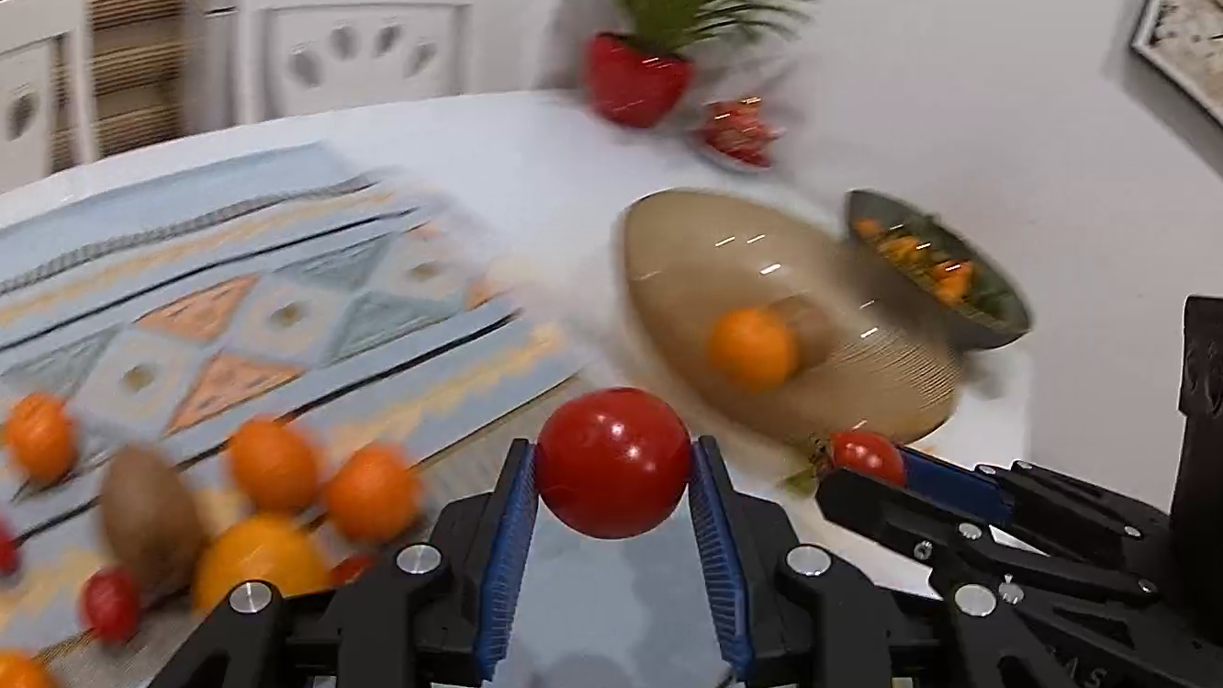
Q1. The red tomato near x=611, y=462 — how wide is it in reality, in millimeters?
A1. 33 mm

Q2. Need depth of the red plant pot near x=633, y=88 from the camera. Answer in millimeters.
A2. 712 mm

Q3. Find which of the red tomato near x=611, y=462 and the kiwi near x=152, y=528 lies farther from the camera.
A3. The kiwi

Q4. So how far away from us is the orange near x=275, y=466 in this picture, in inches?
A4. 7.6 in

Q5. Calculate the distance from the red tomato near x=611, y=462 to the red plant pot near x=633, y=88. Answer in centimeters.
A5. 68.9 cm

